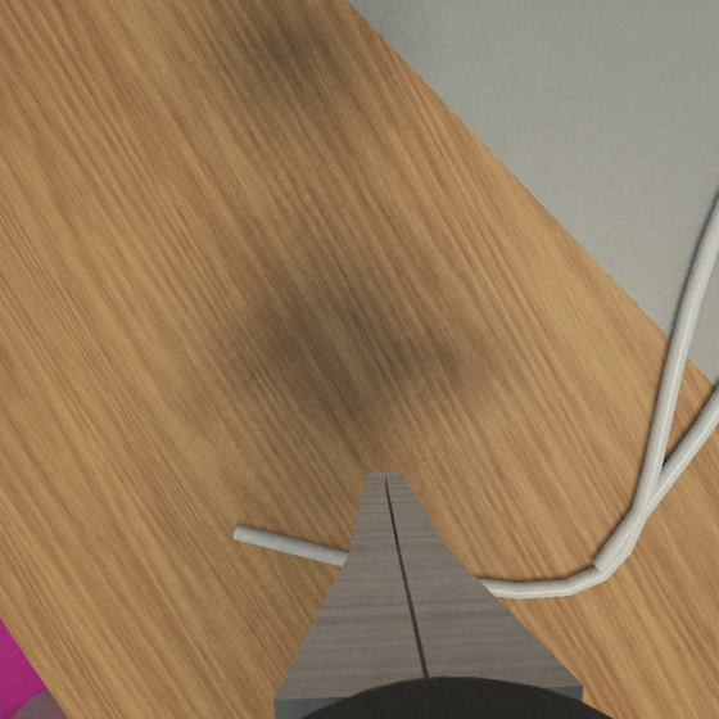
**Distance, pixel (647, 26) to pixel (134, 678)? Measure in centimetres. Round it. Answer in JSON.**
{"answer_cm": 35}

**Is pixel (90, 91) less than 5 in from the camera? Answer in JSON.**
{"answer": false}

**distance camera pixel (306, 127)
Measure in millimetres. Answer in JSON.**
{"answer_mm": 219}

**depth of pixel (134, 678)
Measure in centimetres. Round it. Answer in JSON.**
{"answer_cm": 28}

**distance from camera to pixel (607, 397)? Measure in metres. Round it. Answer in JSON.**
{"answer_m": 0.22}

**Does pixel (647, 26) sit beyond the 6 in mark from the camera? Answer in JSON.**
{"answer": true}

